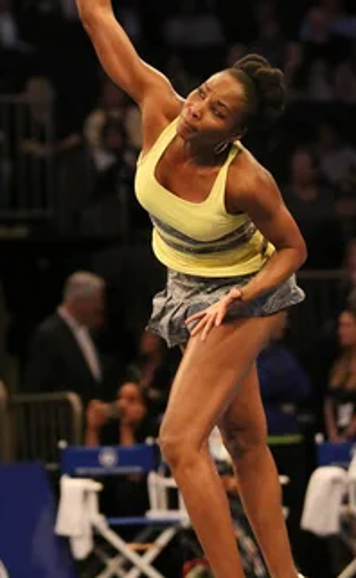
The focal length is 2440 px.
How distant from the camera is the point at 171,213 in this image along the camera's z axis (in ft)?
29.6

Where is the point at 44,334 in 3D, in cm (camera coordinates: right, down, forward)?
(-90, 30, 1647)

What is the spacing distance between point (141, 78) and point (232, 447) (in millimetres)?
1449

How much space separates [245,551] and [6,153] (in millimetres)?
5910

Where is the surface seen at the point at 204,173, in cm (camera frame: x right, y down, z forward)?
(10, -43, 901)

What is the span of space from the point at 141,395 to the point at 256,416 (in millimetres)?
6533

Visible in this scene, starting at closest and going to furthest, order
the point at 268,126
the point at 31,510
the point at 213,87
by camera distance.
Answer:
the point at 213,87 < the point at 31,510 < the point at 268,126

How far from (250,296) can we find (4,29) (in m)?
13.1

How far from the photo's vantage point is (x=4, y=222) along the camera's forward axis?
19701 millimetres

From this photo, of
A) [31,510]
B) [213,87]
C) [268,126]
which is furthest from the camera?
[268,126]

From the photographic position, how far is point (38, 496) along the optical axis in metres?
14.7

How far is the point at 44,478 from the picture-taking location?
14.7 m

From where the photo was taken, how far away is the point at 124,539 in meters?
15.4

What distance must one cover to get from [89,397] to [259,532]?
712cm

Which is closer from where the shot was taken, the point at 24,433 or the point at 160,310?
the point at 160,310

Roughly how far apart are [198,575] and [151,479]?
25.8 inches

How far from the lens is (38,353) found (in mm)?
16473

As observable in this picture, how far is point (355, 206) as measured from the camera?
19346mm

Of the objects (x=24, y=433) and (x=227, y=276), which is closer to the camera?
(x=227, y=276)

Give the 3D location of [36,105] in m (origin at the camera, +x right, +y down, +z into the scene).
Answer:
(-1.16, -1.51, 19.98)

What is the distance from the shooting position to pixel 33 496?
14.7 m

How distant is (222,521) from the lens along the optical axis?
914cm
